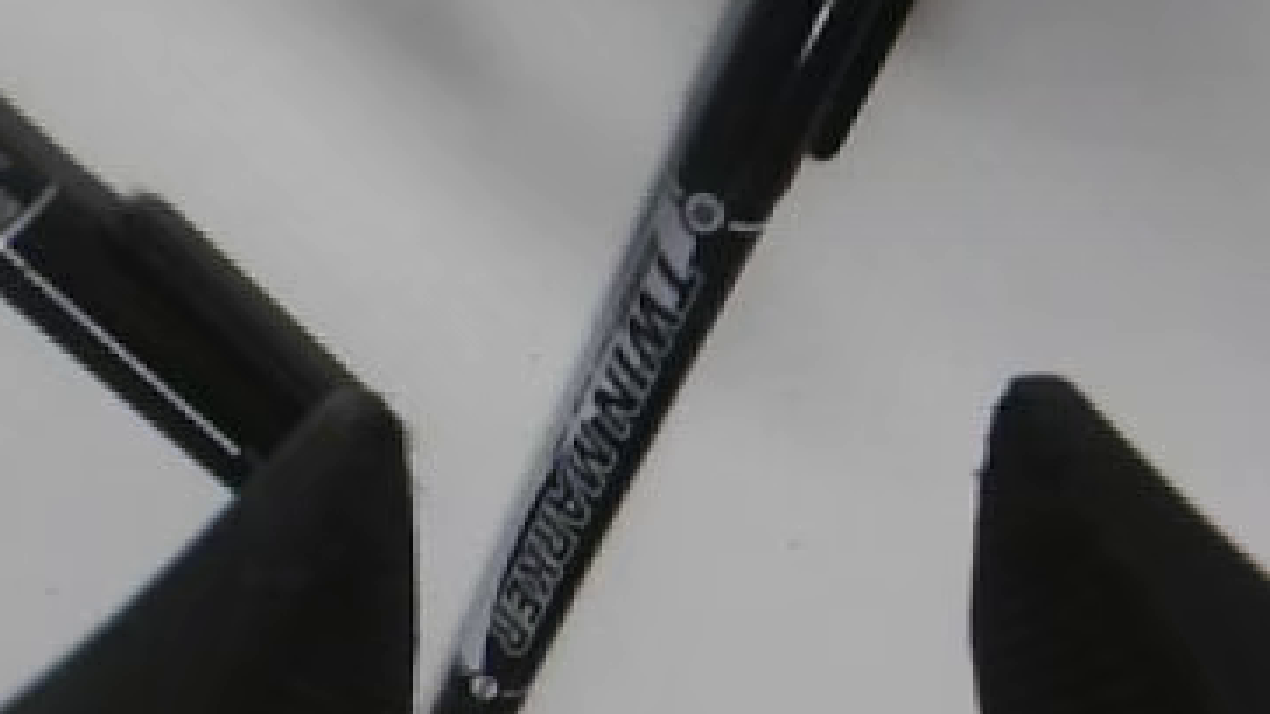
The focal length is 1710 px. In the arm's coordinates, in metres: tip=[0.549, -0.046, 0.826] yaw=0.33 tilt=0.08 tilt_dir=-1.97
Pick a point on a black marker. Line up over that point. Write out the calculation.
Black marker: at (718, 257)
Where the gripper would land: (724, 198)
Error right in the image: about -0.001 m
Error up in the image: about -0.006 m
Image right, in the arm's axes = (cos(yaw), sin(yaw)) = (cos(0.33), sin(0.33)) = (0.946, 0.324)
Image up, in the arm's axes = (-sin(yaw), cos(yaw)) = (-0.324, 0.946)
Move = error right * image right + error up * image up = -0.001 * (0.946, 0.324) + (-0.006) * (-0.324, 0.946) = (0.001, -0.006) m
Target = tip + move = (0.549, -0.046) + (0.001, -0.006) = (0.550, -0.052) m
Distance to move = sqrt(0.001^2 + (-0.006)^2) = 0.006 m
Lined up already (within 0.02 m)? 0.006 < 0.02, so yes
